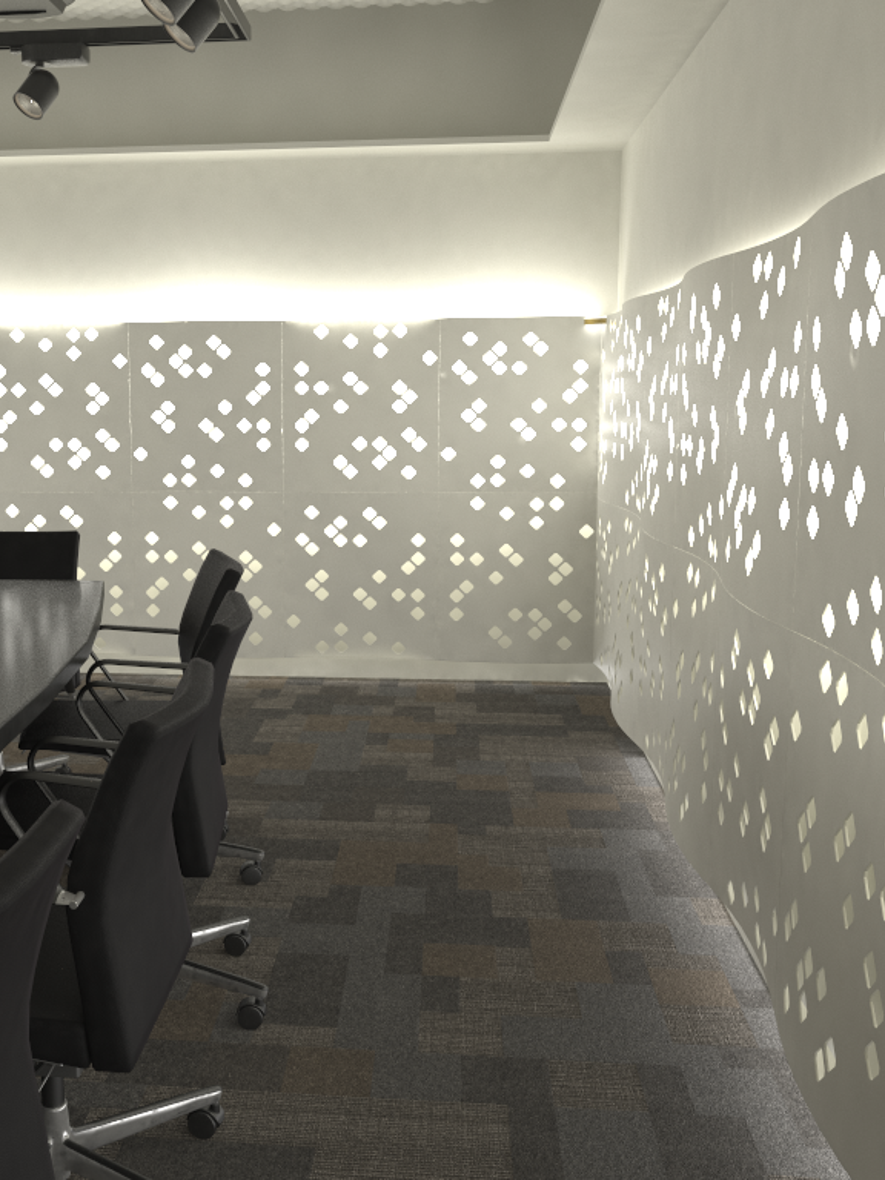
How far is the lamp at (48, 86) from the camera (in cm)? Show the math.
Opposite edges: (82, 43), (22, 113)
Actual size ~ 24.9 cm
Size in pixels = sqrt((82 - 22)**2 + (113 - 43)**2) = 92 px
Focal length ~ 1360 px
Depth = focal length * actual size / size in pixels = 1360 * 24.9 / 92 = 368.1 cm
